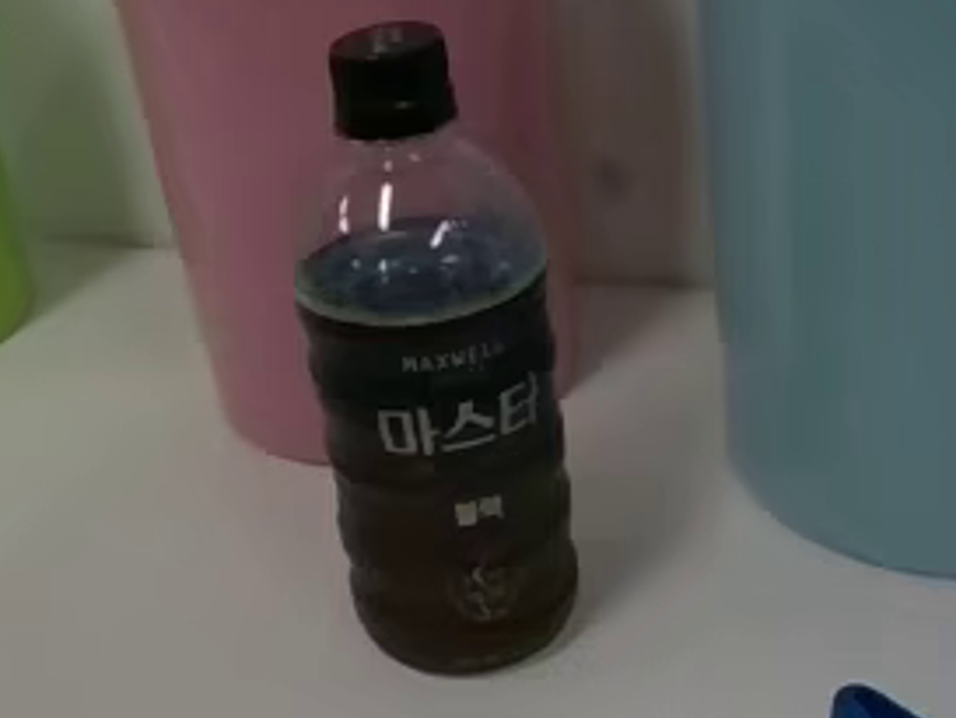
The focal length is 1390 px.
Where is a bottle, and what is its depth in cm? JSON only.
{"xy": [432, 359], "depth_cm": 34.8}
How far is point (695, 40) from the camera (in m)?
0.54
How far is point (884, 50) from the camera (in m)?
0.34
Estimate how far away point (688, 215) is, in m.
0.58
